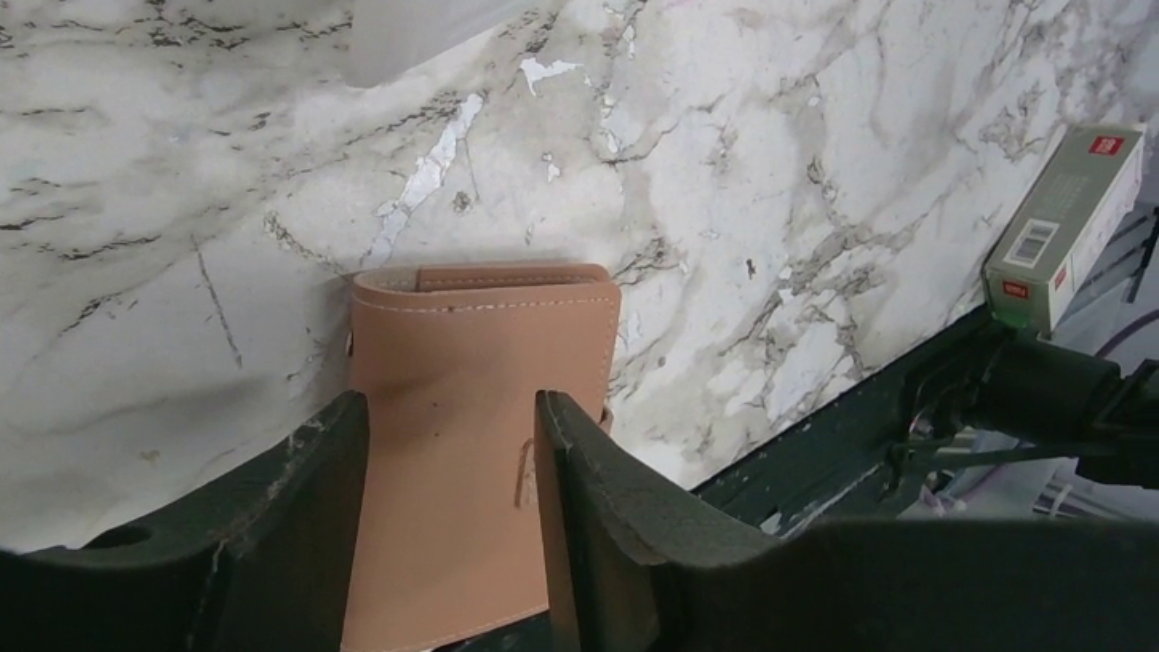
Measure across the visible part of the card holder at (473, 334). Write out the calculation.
Actual size ≈ 10.5 cm
Edges: (476, 633), (486, 266)
Apparent size = √((486 − 476)² + (633 − 266)²) = 367 px
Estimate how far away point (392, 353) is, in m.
0.16
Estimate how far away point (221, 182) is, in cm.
14.1
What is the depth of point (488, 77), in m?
0.17
